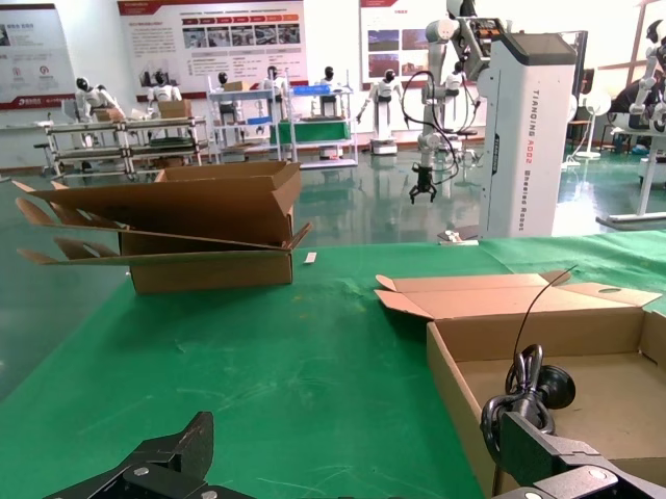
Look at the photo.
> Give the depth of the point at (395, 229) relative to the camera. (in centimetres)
Approx. 335.6 centimetres.
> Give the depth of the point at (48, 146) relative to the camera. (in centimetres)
Approx. 526.5 centimetres.
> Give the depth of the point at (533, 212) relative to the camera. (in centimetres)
Approx. 182.0 centimetres.
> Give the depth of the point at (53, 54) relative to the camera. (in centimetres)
Approx. 534.8 centimetres.
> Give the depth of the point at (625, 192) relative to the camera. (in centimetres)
Approx. 411.2 centimetres.
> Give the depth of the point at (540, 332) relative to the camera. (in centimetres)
Approx. 44.9 centimetres.
